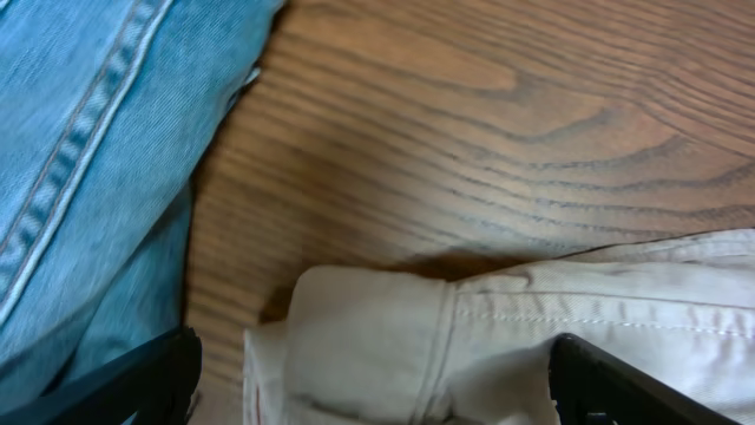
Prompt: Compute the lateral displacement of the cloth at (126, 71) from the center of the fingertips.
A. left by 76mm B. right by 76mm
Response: A. left by 76mm

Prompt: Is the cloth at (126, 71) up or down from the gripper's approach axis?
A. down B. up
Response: B. up

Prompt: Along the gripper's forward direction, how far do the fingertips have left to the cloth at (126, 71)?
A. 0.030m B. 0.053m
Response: B. 0.053m

